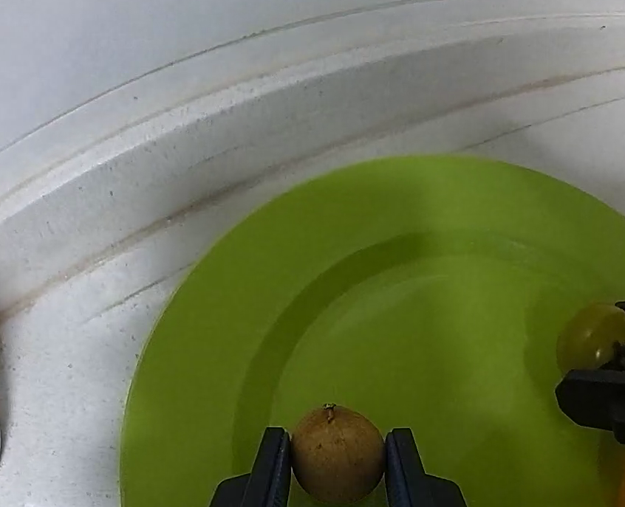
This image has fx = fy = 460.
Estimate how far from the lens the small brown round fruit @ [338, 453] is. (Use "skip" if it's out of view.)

Around 103 mm.

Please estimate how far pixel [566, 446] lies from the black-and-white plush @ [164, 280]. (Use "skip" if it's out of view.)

skip

